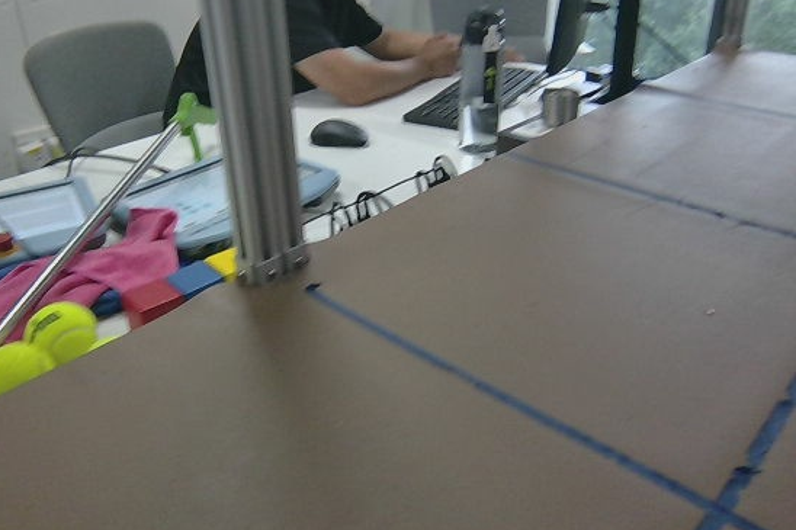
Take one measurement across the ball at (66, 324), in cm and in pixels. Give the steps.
Real size ≈ 5.9 cm
Endpoints: (48, 351), (80, 305)
Apparent size = √((80 - 48)² + (351 - 305)²) = 56 px
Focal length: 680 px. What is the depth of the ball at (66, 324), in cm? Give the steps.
Distance = focal length × real size / apparent size = 680 × 5.9 / 56 = 71.6 cm
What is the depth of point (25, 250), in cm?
90.9
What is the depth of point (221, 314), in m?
0.641
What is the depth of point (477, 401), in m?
0.513
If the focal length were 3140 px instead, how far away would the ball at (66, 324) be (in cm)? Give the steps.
Distance = focal length × real size / apparent size = 3140 × 5.9 / 56 = 330.8 cm
